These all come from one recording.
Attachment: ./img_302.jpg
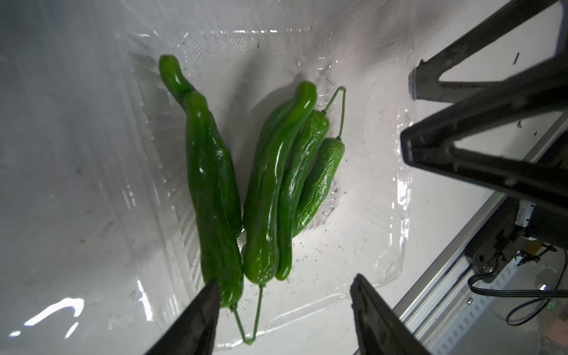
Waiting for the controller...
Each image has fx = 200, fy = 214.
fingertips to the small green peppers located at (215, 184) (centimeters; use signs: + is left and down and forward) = 4, -4, 3
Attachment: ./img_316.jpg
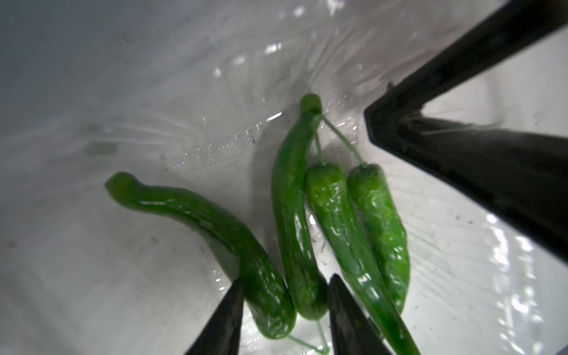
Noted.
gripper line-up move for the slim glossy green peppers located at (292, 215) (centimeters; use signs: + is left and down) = 0, -3
